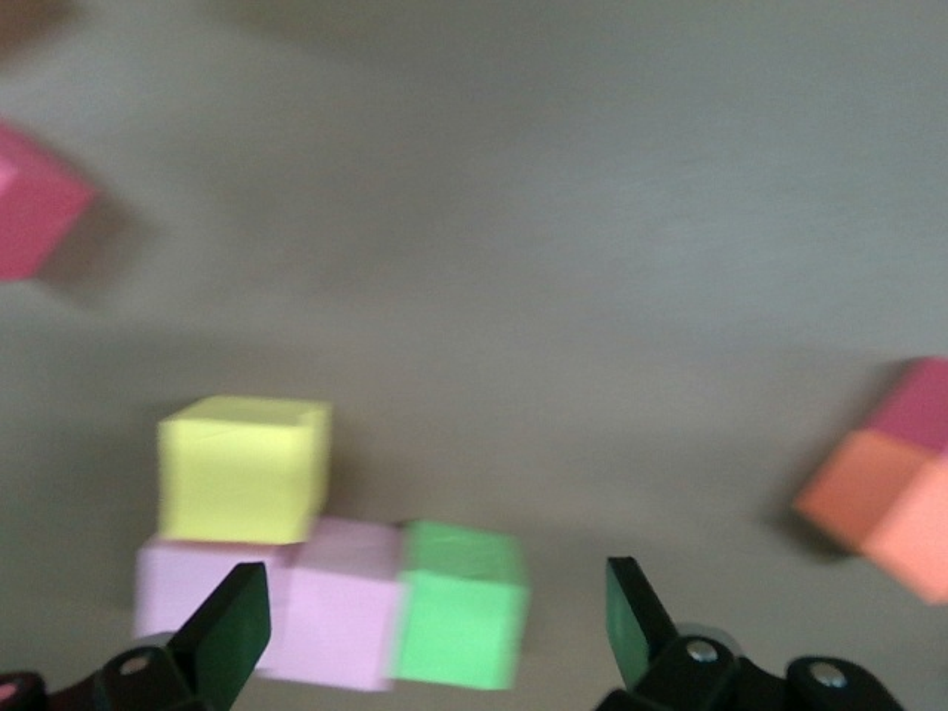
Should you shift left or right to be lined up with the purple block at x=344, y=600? To center on the purple block at x=344, y=600, the arm must translate left.
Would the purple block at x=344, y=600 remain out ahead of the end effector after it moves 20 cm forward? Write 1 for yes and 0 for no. 0
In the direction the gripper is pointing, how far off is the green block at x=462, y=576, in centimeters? The along-axis distance from the fingertips to the green block at x=462, y=576 works out to 11.7 cm.
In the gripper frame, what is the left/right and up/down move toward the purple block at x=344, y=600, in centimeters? Aligning the claw with the purple block at x=344, y=600 in the gripper's frame takes 5.3 cm to the left and 7.2 cm down.
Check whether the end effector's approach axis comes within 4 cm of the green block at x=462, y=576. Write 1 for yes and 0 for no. 0
